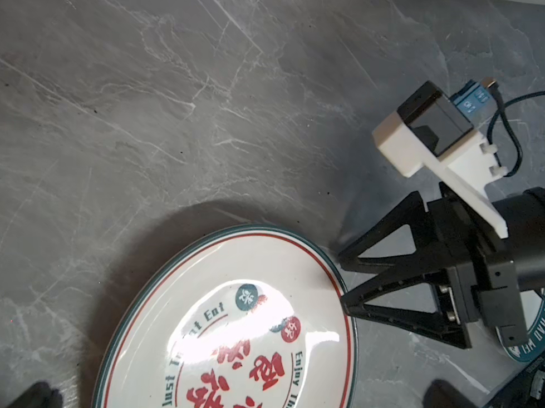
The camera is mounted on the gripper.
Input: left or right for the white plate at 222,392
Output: left
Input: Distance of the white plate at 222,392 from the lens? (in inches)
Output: 10.2 inches
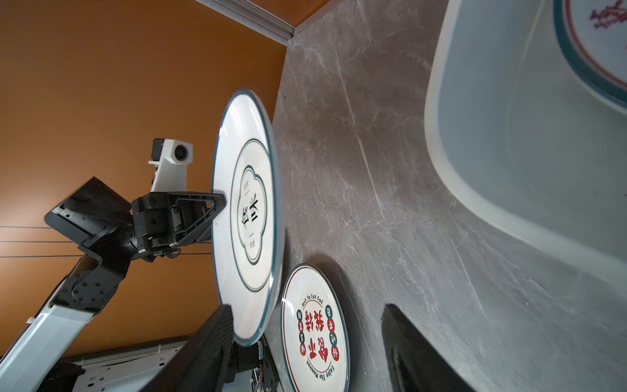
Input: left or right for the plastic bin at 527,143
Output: right
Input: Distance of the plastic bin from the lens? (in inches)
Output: 6.3 inches
